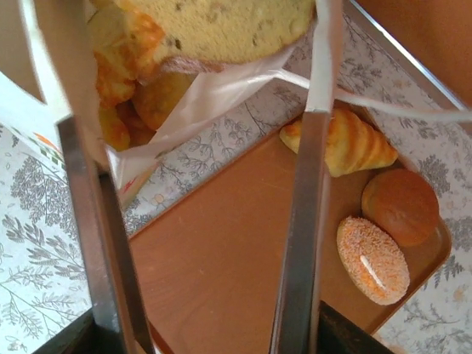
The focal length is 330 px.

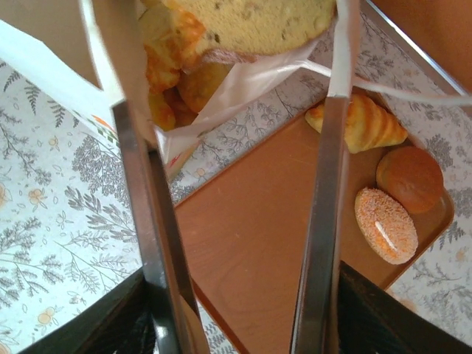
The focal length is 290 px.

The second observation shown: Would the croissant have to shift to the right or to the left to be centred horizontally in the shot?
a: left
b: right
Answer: a
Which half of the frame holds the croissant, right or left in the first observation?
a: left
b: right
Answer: b
